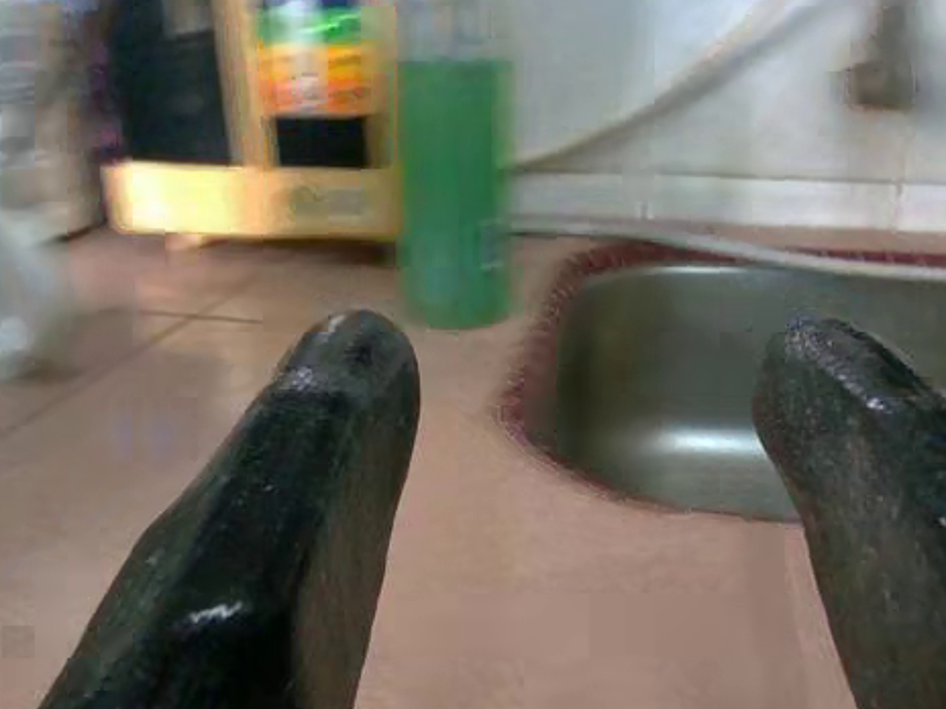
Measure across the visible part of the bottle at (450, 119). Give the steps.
Physical span ≈ 5.1 cm
Endpoints: (398, 120), (506, 118)
Span in pixels = √((506 − 398)² + (120 − 118)²) = 108 px
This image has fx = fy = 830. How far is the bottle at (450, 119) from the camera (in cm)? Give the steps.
Distance = focal length × physical span ÷ span in pixels = 830 × 5.1 ÷ 108 = 39.2 cm
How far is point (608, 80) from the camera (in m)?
0.61
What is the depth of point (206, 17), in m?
0.47
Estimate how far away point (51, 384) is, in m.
0.36
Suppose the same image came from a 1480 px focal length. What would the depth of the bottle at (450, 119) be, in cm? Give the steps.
Distance = focal length × physical span ÷ span in pixels = 1480 × 5.1 ÷ 108 = 69.9 cm
